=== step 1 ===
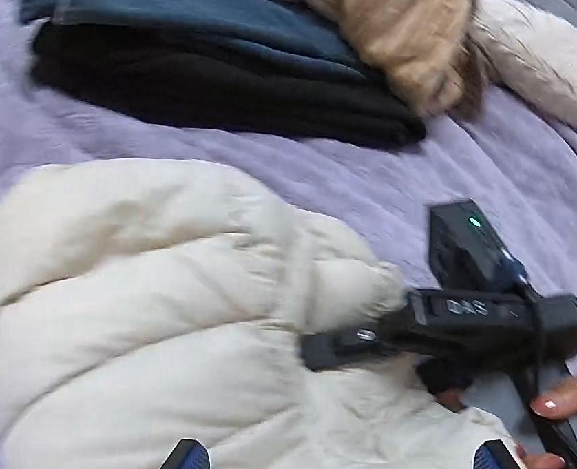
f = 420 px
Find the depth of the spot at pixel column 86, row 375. 143 millimetres
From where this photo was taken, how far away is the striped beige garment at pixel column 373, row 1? 443 millimetres
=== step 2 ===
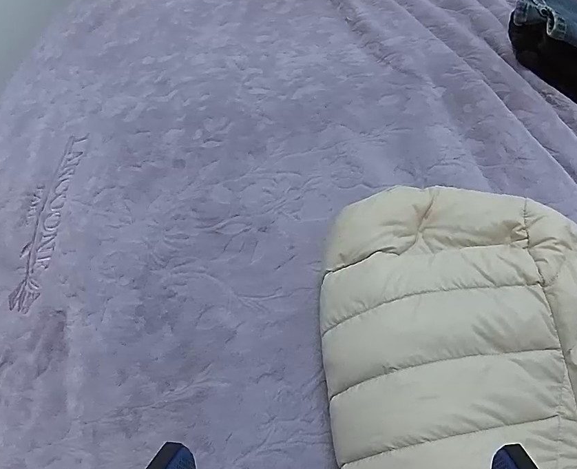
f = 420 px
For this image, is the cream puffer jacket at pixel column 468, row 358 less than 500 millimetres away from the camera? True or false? true
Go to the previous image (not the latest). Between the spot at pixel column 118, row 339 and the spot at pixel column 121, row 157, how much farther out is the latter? 164 millimetres
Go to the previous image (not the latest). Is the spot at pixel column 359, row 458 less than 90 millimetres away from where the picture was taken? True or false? false
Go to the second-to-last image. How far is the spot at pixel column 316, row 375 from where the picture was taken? 204 millimetres
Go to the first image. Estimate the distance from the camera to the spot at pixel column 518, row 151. 586 millimetres
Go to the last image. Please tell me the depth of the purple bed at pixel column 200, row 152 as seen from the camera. 455 millimetres
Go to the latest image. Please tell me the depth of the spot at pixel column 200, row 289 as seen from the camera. 360 millimetres
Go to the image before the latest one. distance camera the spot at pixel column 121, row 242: 179 millimetres
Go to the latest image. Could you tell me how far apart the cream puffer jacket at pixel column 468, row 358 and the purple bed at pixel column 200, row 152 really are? 348 millimetres
